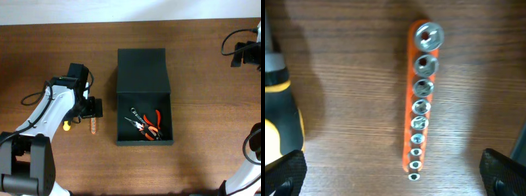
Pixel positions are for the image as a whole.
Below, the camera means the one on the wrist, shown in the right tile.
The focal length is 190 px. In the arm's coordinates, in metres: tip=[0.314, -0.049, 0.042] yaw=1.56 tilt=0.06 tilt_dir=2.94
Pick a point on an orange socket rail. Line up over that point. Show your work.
Orange socket rail: pixel (421, 99)
Going straight down, the gripper lands at: (392, 110)
Gap right in the picture ≈ 0.019 m
Gap up in the picture ≈ 0.019 m
Picture right, in the arm's axes = (cos(yaw), sin(yaw)) = (cos(1.56), sin(1.56)) = (0.011, 1.000)
Picture up, in the arm's axes = (-sin(yaw), cos(yaw)) = (-1.000, 0.011)
Move = gap right · picture right + gap up · picture up = 0.019 · (0.011, 1.000) + 0.019 · (-1.000, 0.011) = (-0.019, 0.019) m
Target = tip + move = (0.314, -0.049) + (-0.019, 0.019) = (0.295, -0.030) m
Distance to move = √((-0.019)² + 0.019²) = 0.027 m
Lined up before the move (within 0.02 m)? 0.027 ≥ 0.02, so no
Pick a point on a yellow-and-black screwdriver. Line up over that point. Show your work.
Yellow-and-black screwdriver: pixel (271, 99)
Going straight down, the gripper lands at: (392, 110)
Gap right in the picture ≈ -0.074 m
Gap up in the picture ≈ 0.021 m
Picture right, in the arm's axes = (cos(yaw), sin(yaw)) = (cos(1.56), sin(1.56)) = (0.011, 1.000)
Picture up, in the arm's axes = (-sin(yaw), cos(yaw)) = (-1.000, 0.011)
Move = gap right · picture right + gap up · picture up = -0.074 · (0.011, 1.000) + 0.021 · (-1.000, 0.011) = (-0.022, -0.074) m
Target = tip + move = (0.314, -0.049) + (-0.022, -0.074) = (0.292, -0.123) m
Distance to move = √((-0.022)² + (-0.074)²) = 0.077 m
Lined up before the move (within 0.02 m)? 0.077 ≥ 0.02, so no
